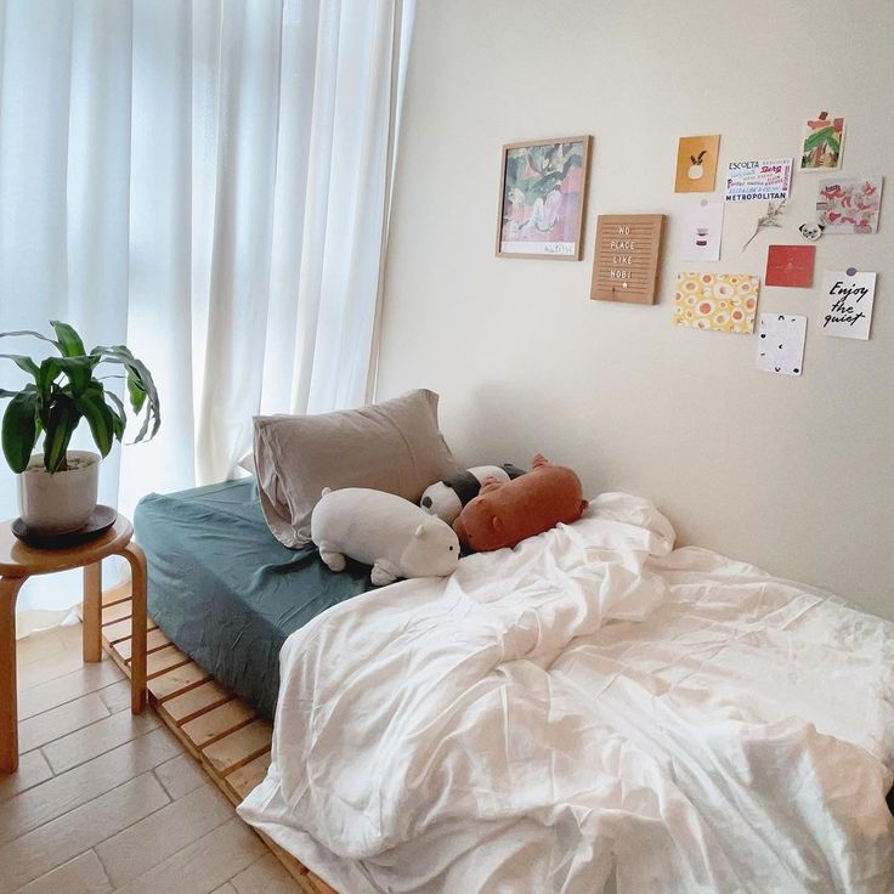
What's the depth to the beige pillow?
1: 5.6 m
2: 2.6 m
2: 2.6 m
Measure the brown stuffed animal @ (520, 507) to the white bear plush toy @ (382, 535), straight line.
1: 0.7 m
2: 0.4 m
2: 0.4 m
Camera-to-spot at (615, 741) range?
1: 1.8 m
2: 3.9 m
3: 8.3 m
1: 1.8 m
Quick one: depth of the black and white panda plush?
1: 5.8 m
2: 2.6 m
2: 2.6 m
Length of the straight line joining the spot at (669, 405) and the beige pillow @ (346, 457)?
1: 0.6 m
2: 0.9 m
2: 0.9 m
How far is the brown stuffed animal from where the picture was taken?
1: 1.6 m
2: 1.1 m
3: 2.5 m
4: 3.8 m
3: 2.5 m
